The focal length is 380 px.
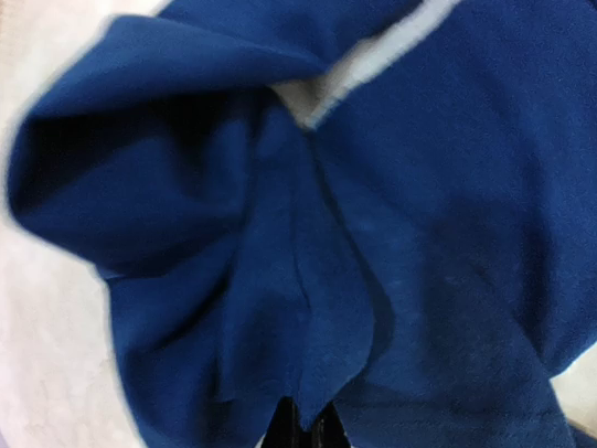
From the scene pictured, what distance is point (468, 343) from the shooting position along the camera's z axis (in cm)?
9.9

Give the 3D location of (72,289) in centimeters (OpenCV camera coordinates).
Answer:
(-13.4, 3.9, 19.3)

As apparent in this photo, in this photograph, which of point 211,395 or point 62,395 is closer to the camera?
point 211,395

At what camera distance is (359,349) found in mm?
98

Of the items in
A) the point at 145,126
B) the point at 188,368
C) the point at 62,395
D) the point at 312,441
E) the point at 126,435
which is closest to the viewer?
the point at 312,441

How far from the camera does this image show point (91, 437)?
0.20 metres

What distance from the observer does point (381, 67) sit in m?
0.12

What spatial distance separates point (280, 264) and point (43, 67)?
0.22 m

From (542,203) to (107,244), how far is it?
0.430 feet

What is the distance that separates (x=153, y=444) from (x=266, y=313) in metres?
0.07

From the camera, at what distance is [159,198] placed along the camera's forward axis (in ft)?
0.32

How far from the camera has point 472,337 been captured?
99 millimetres

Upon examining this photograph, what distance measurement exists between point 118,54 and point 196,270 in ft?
0.23

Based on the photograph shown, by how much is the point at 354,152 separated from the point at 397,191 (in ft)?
0.06

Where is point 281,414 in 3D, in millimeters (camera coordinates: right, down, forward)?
(-4, 45, 81)

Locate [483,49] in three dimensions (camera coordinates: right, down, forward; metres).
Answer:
(0.062, -0.059, 0.106)

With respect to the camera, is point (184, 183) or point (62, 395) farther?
point (62, 395)

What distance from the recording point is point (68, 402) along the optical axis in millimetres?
208

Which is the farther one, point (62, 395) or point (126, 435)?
point (62, 395)

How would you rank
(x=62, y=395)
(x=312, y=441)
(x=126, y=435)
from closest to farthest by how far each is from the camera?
(x=312, y=441), (x=126, y=435), (x=62, y=395)

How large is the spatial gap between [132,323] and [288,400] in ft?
0.19

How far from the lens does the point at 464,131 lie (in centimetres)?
11.1

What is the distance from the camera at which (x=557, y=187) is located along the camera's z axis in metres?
0.10
